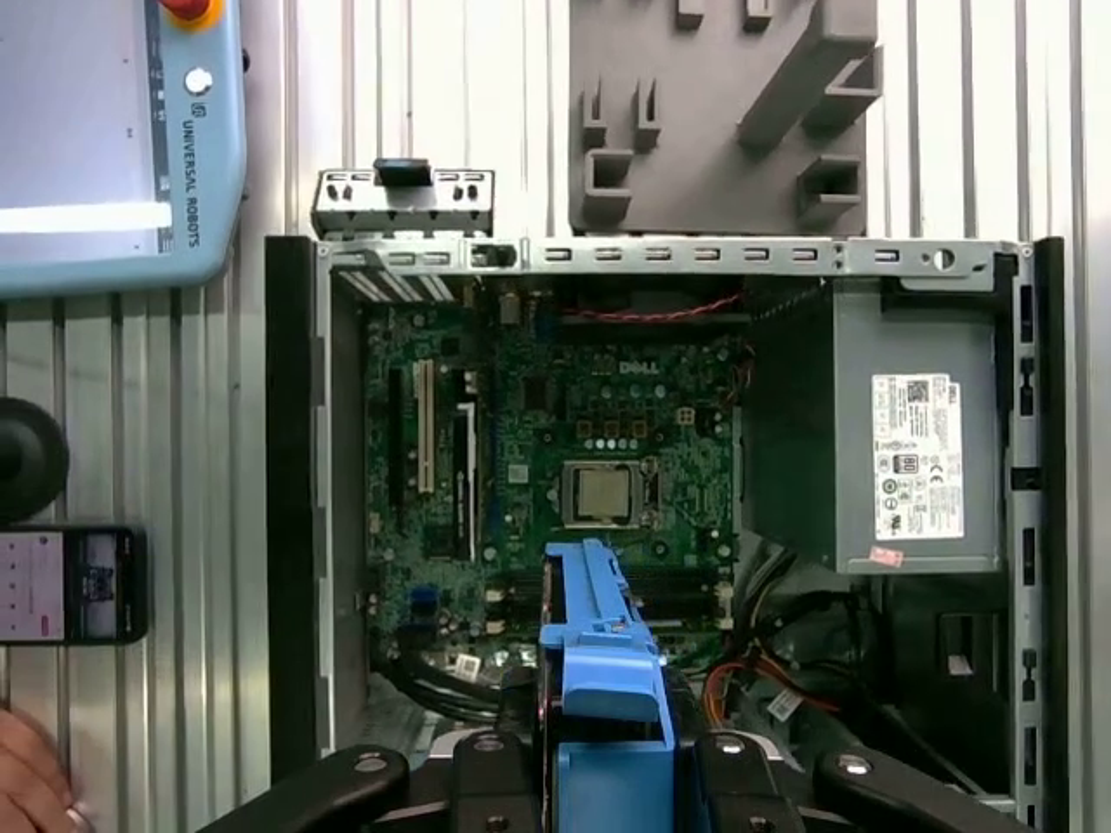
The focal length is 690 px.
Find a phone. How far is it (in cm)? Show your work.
Position in the image: (72, 580)
Edge pixels: (74, 526), (74, 642)
Size in pixels = 642 - 526 = 116 px
True size ≈ 7.7 cm
Depth = focal length · true size / size in pixels = 690 · 7.7 / 116 = 45.8 cm
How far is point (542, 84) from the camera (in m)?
0.47
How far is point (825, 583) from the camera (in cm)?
46.9
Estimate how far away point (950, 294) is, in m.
0.31
